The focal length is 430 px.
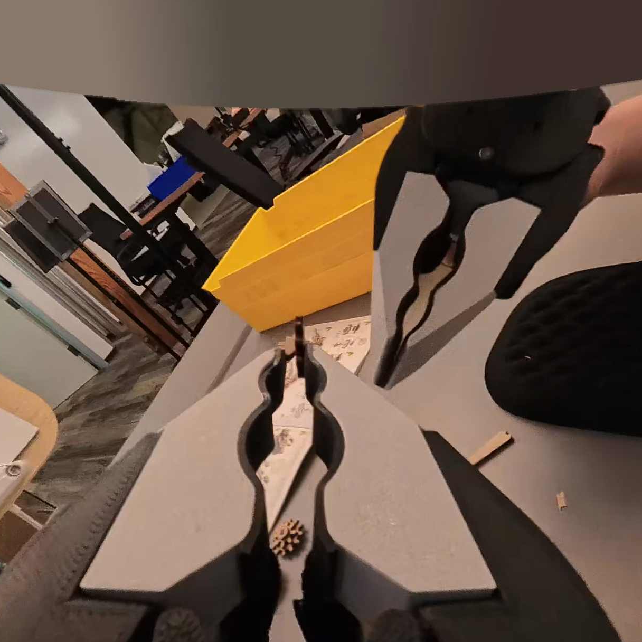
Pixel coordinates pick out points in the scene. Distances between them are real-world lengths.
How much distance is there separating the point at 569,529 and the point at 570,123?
190mm

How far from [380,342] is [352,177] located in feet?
1.59

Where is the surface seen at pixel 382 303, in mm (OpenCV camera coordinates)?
(29, -6, 209)

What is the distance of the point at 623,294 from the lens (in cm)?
28.6

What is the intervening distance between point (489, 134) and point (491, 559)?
0.20 metres

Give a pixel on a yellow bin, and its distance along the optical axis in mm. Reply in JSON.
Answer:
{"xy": [301, 262], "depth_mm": 508}

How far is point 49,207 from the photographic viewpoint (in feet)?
7.01

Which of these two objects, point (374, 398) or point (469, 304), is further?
point (469, 304)

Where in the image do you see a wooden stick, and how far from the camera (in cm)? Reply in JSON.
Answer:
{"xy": [490, 448], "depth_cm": 26.8}

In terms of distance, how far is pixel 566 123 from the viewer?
20.5 cm

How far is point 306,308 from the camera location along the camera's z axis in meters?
0.56

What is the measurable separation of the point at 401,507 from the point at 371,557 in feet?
0.04

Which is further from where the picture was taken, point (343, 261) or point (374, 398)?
point (343, 261)

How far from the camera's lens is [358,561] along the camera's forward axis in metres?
0.06

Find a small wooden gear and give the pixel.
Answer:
[298, 341]

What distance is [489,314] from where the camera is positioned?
0.37m

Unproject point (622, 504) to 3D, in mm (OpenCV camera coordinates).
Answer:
(150, 93, 208)

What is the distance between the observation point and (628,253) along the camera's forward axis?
0.34m

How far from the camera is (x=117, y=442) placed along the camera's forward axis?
2.53 m
